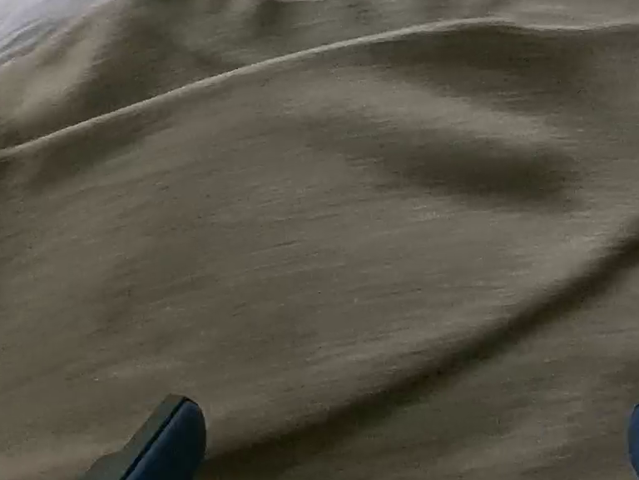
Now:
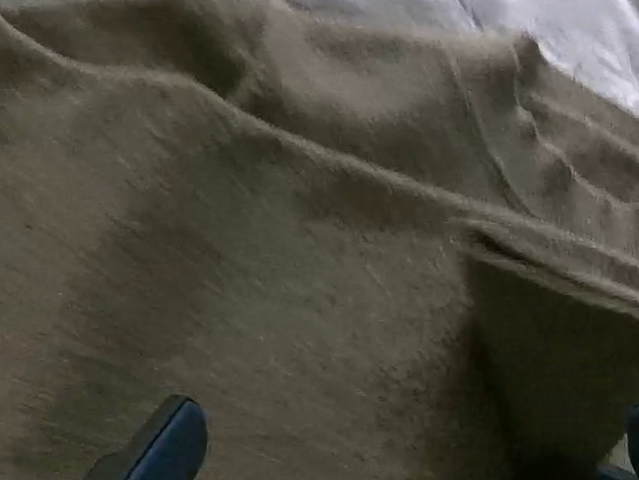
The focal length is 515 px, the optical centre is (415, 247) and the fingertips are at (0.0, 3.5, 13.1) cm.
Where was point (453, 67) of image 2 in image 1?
[128, 2]
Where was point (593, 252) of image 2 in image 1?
[335, 51]
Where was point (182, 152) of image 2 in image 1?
out of view
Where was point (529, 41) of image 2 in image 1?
out of view
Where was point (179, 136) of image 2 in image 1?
out of view
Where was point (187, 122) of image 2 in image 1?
out of view
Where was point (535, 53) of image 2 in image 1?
out of view
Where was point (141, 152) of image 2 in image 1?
out of view
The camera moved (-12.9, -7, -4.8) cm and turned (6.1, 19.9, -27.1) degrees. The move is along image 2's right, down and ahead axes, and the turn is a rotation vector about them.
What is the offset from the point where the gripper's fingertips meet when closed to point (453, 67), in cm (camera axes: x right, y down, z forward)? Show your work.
Match in image 1: (128, 2)
Lens distortion: too large to triangulate
Depth by eye ~ 18.8 cm
Right of the camera ~ 1.5 cm
Down from the camera ~ -6.9 cm
From the fingertips = (right, down, depth) - fingertips = (1.5, -6.9, 18.8) - (0.0, 3.5, 13.1) = (1.5, -10.4, 5.7) cm
Is that point where the fingertips would close? no
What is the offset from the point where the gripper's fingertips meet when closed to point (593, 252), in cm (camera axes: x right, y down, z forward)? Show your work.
Match in image 1: (335, 51)
Lens distortion: large, but it has little effect on this depth
Corrected for the turn = (335, 51) rotated by (-6.1, -19.9, 27.1) degrees = (244, 38)
Parallax in x = 244 - 593 = -349 px
Pixels from centre = 244 - 415 = -171 px
Depth = (focal length * move right - pixels from centre * move ahead) / parallax = (515 * (-12.9) - (-171) * (-4.8)) / (-349) = (-6643.5 - 820.8) / (-349) = -7464.3 / (-349) = 21.4 cm
Right of the camera ~ 7.8 cm
Down from the camera ~ 0.2 cm
From the fingertips = (right, down, depth) - fingertips = (7.8, 0.2, 21.4) - (0.0, 3.5, 13.1) = (7.8, -3.3, 8.3) cm
Is that point where the fingertips would close? no
